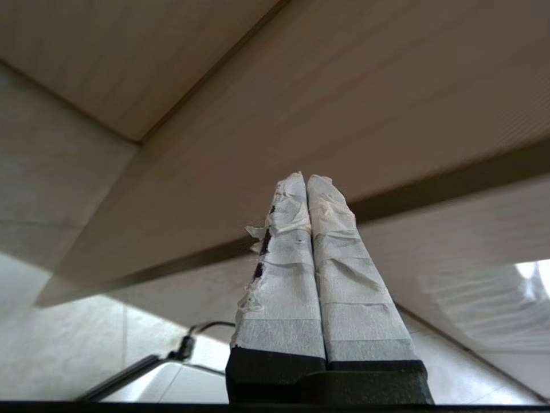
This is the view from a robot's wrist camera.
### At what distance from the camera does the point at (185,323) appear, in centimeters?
Looks like 86.5 cm.

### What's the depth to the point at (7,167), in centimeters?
I'd say 71.0 cm.

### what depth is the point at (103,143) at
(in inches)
Roughly 33.1 in from the viewpoint.

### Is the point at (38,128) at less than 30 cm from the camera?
no

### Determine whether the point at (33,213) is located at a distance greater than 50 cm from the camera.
yes

